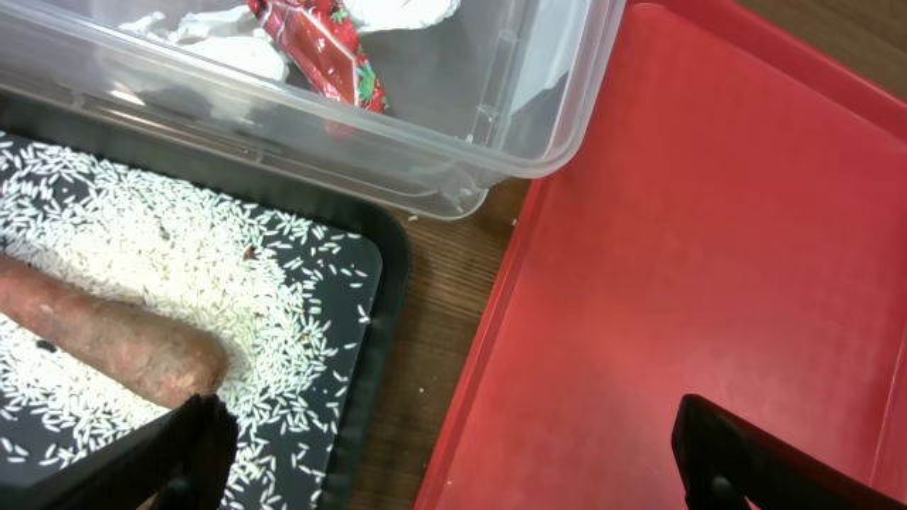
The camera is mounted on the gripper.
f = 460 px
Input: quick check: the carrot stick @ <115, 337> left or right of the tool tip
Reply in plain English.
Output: Left, as far as I can tell.
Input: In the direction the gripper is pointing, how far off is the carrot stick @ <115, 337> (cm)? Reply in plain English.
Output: Around 7.9cm to go.
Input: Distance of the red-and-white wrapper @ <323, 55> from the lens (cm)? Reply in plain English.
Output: Somewhere near 21.4cm.
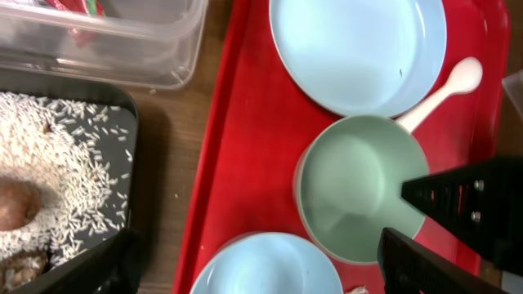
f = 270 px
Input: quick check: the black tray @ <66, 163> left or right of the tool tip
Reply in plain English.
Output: Left, as far as I can tell.
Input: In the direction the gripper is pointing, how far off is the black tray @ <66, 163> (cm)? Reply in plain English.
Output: Around 10.7cm to go.
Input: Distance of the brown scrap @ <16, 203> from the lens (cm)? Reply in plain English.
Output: Somewhere near 17.1cm.
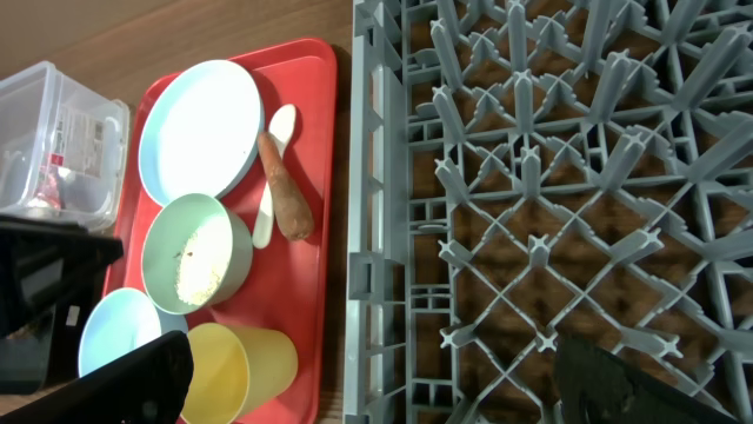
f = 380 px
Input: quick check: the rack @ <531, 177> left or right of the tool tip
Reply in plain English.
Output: Right, as far as I can tell.
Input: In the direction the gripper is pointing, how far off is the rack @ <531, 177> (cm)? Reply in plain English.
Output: Around 17.2cm to go.
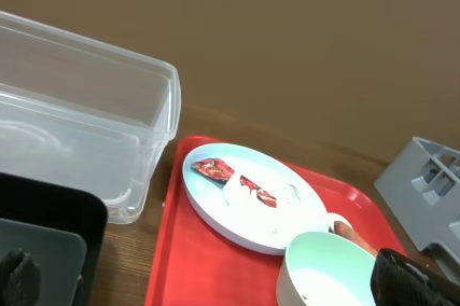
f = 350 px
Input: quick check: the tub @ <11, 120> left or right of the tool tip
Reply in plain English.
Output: Left, as far as I can tell.
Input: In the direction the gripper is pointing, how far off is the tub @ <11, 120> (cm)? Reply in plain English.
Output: Around 18.1cm to go.
